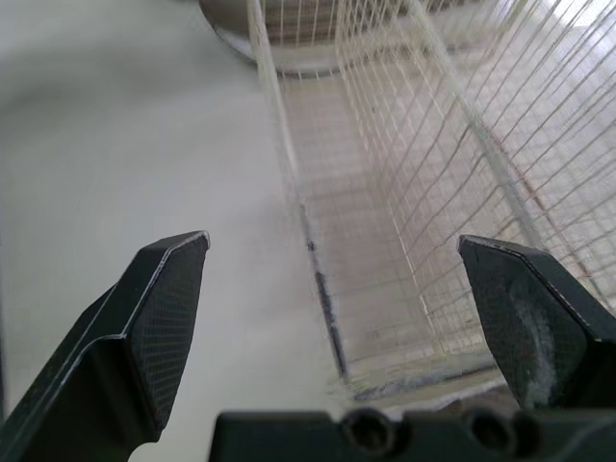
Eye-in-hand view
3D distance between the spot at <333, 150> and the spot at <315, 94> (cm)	5.6
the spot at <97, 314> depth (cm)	6.2
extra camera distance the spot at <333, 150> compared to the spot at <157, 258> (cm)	20.3
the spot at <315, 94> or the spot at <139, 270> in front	spot at <139, 270>
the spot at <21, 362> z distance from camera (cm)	21.7
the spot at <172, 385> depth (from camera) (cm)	7.3
